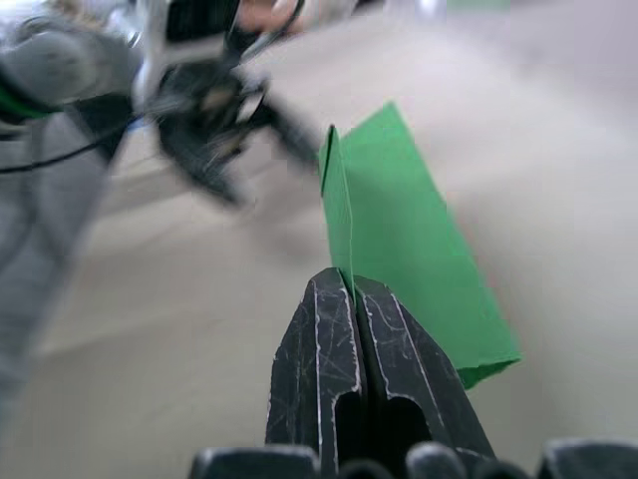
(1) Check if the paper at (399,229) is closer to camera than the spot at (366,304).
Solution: No
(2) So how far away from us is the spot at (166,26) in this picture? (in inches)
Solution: 8 inches, roughly.
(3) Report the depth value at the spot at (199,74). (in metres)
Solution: 0.22 metres from the camera.
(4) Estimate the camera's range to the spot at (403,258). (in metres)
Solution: About 0.13 metres.
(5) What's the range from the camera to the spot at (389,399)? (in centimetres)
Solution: It's 6 centimetres away.
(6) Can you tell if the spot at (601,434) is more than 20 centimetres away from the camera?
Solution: No
